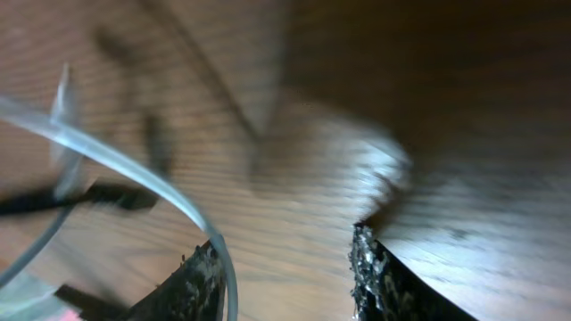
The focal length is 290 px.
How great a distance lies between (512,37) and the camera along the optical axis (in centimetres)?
4.9

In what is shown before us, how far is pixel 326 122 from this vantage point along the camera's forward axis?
7.4 cm

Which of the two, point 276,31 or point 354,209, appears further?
point 354,209

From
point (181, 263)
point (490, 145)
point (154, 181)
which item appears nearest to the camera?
point (490, 145)

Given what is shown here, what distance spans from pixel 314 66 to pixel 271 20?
0.045ft

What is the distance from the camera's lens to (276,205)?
0.343 ft

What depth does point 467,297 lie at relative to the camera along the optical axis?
92mm

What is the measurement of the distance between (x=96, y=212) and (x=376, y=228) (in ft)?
0.608

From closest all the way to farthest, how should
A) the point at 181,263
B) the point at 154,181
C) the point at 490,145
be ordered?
the point at 490,145
the point at 154,181
the point at 181,263

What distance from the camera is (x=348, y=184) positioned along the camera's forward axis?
0.084 m

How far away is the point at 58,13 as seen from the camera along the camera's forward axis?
0.300 feet

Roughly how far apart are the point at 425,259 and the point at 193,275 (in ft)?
0.226

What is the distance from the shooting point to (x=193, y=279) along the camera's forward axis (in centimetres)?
6.7

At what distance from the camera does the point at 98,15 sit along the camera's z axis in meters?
0.085

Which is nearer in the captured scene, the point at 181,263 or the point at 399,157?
the point at 399,157

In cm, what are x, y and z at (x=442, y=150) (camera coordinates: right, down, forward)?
(3.6, -0.2, 6.6)

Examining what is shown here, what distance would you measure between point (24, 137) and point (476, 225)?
0.221 m

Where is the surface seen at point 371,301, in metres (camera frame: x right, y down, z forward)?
(0.025, 0.041, 0.082)

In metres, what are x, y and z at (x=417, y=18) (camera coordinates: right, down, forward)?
(0.025, -0.026, 0.053)

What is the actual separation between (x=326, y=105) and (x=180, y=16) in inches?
1.71

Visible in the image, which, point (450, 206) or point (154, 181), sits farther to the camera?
point (154, 181)

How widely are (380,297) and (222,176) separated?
0.214ft

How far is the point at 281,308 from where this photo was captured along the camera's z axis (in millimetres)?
160
